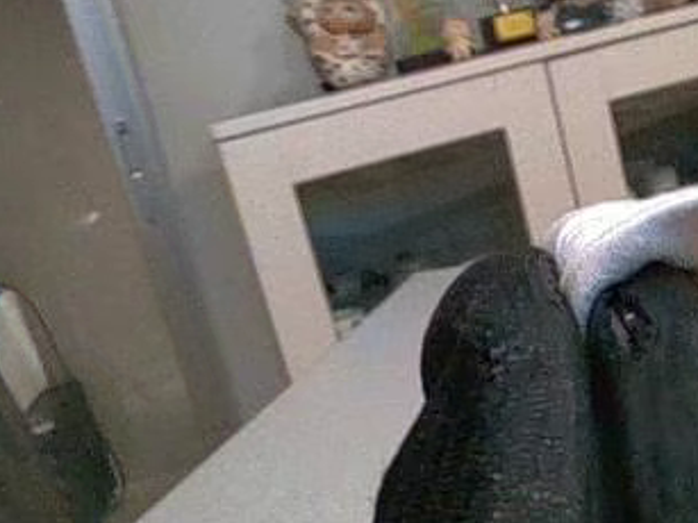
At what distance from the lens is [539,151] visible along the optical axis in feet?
3.371

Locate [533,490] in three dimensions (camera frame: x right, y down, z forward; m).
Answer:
(0.012, 0.015, 0.058)

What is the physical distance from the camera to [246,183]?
39.45 inches

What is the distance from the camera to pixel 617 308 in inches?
2.99

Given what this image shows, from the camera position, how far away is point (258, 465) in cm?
54.7

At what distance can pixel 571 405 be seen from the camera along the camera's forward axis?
0.213 ft

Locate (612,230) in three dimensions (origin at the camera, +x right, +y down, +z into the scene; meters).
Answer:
(0.024, -0.003, 0.080)

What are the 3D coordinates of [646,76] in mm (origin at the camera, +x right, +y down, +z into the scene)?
(348, -217, 1030)

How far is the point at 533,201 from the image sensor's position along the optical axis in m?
1.034

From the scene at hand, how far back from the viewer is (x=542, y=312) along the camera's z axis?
7.3cm

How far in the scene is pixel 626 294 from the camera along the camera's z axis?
0.251ft

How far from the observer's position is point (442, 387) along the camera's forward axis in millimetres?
72
